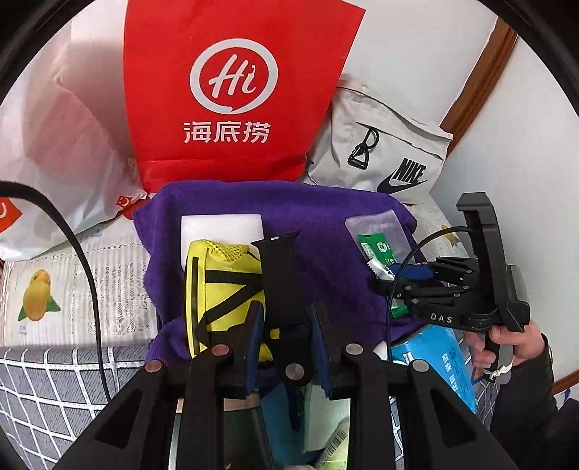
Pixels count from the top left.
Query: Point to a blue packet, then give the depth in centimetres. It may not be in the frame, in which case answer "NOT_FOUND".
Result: (438, 362), 16.9 centimeters
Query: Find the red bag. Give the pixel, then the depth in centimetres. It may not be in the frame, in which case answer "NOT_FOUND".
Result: (232, 90), 17.2 centimeters
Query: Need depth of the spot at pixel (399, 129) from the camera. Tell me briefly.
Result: The depth is 27.8 centimeters.
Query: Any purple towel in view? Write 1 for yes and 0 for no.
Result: 1
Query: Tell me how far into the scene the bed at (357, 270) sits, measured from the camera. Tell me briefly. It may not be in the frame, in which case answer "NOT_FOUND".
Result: NOT_FOUND
